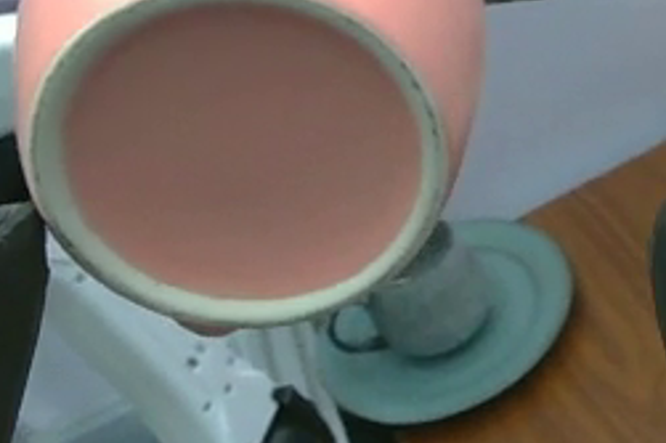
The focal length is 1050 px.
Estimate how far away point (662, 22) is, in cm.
93.2
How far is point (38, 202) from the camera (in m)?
0.14
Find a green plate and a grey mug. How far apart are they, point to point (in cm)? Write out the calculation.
Green plate: pixel (529, 277), depth: about 85.3 cm
Grey mug: pixel (431, 290), depth: about 78.9 cm
Gap across the image: about 8.5 cm
Depth gap = 85.3 - 78.9 = 6.4 cm
Straight-line distance = sqrt(gap across the image^2 + depth gap^2) = sqrt(8.5^2 + 6.4^2) = 10.6 cm
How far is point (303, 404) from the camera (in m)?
0.66
